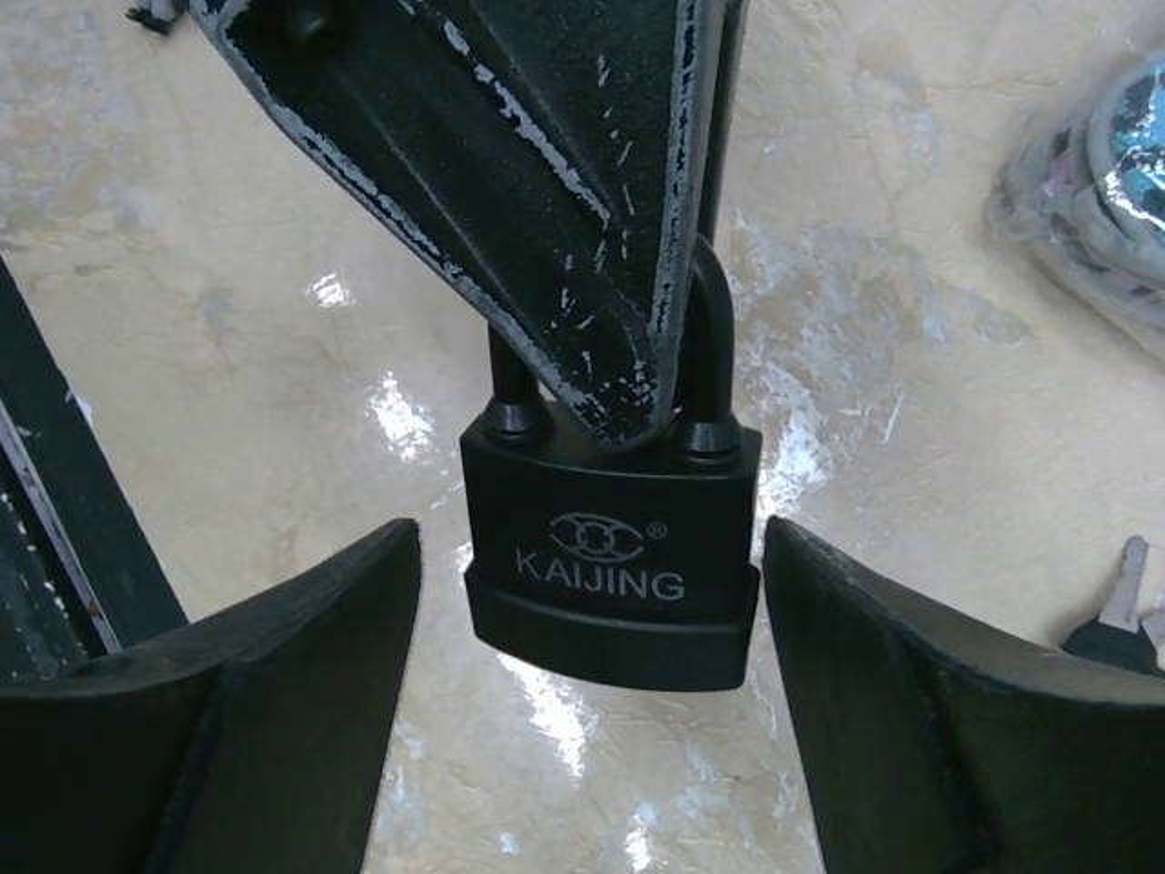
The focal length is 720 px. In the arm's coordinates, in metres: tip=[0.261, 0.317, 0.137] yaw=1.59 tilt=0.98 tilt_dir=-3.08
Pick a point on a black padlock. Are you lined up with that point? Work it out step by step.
Black padlock: pixel (612, 574)
Where the gripper would land if lowered straight down: (590, 534)
Offset right in the image ~ 0.006 m
Offset up in the image ~ -0.006 m
Image right, in the arm's axes = (cos(yaw), sin(yaw)) = (cos(1.59), sin(1.59)) = (-0.019, 1.000)
Image up, in the arm's axes = (-sin(yaw), cos(yaw)) = (-1.000, -0.019)
Move = offset right * image right + offset up * image up = 0.006 * (-0.019, 1.000) + (-0.006) * (-1.000, -0.019) = (0.006, 0.006) m
New position = tip + move = (0.261, 0.317) + (0.006, 0.006) = (0.267, 0.323) m
Distance to move = sqrt(0.006**2 + 0.006**2) = 0.008 m
Lined up (within 0.02 m)? 0.008 < 0.02, so yes
